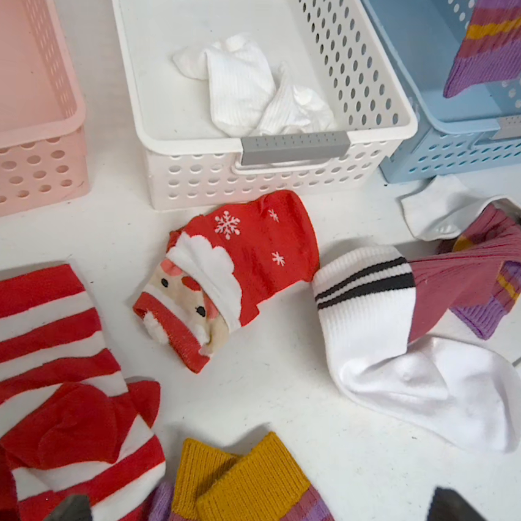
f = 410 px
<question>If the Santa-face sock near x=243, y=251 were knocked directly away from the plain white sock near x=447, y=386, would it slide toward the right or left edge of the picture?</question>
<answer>Left</answer>
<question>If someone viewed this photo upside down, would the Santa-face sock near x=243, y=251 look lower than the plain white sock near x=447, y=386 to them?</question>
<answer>Yes</answer>
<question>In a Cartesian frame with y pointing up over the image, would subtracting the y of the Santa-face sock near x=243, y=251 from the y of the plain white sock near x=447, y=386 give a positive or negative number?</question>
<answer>Negative</answer>
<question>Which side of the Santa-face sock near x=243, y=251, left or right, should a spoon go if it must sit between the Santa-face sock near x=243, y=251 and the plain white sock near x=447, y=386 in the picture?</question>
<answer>Right</answer>
